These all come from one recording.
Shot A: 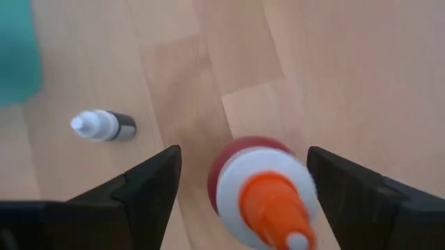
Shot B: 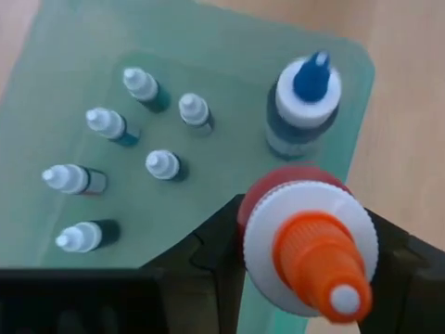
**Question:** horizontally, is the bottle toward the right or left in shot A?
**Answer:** left

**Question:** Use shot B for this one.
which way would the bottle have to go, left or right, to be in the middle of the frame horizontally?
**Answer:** right

